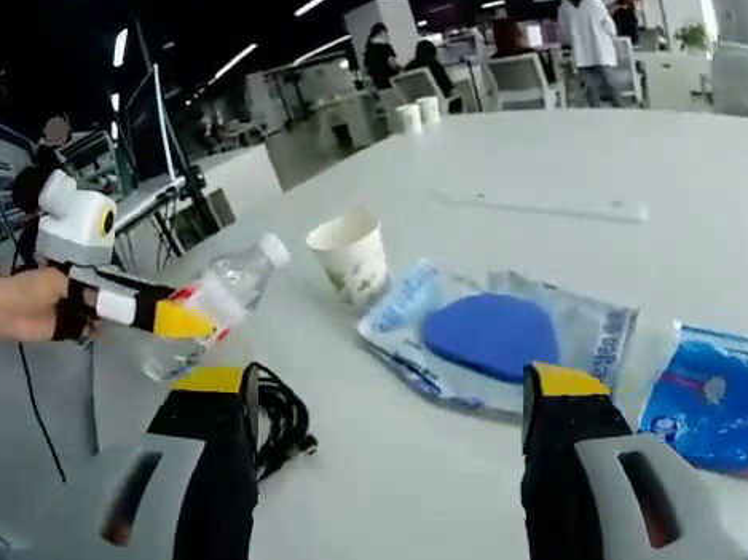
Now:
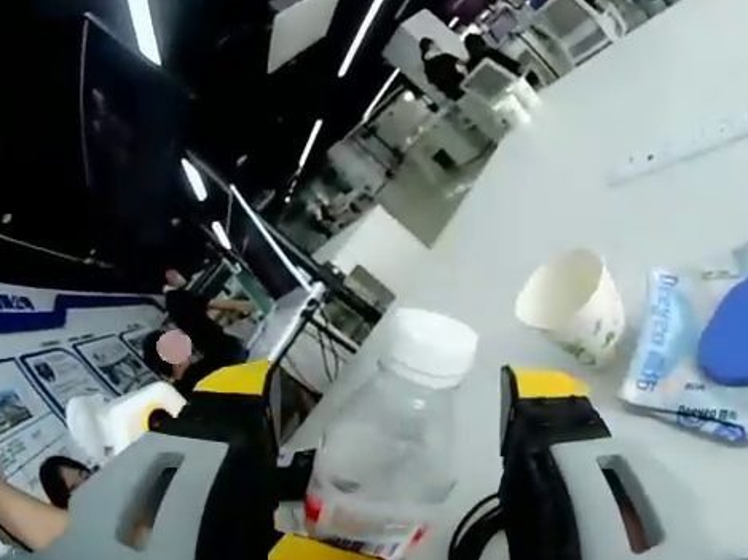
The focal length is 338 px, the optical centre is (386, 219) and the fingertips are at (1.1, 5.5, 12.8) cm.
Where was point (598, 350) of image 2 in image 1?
[355, 291]
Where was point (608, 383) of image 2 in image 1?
[349, 315]
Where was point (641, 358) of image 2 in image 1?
[382, 309]
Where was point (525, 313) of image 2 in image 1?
[312, 238]
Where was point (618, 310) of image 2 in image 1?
[377, 266]
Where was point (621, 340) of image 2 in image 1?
[375, 292]
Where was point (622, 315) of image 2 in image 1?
[382, 274]
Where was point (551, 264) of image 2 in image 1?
[346, 215]
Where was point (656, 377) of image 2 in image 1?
[388, 327]
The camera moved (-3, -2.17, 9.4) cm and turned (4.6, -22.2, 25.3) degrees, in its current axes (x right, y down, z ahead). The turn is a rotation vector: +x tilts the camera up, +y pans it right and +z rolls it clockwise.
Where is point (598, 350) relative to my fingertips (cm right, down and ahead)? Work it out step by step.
In image 1: (355, 291)
Lens distortion: too large to triangulate
Estimated depth: about 19.3 cm
Right of the camera: about 15.1 cm
Down from the camera: about 9.3 cm
Offset = (right, down, depth) - fingertips = (15.1, 9.3, 19.3) - (1.1, 5.5, 12.8) = (14.0, 3.8, 6.5) cm
Would the fingertips close on that exact spot? no
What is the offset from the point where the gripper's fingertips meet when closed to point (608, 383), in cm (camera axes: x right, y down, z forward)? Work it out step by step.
In image 1: (349, 315)
Lens distortion: too large to triangulate
Estimated depth: about 18.7 cm
Right of the camera: about 16.3 cm
Down from the camera: about 12.1 cm
Offset = (right, down, depth) - fingertips = (16.3, 12.1, 18.7) - (1.1, 5.5, 12.8) = (15.2, 6.6, 5.9) cm
Would the fingertips close on that exact spot? no
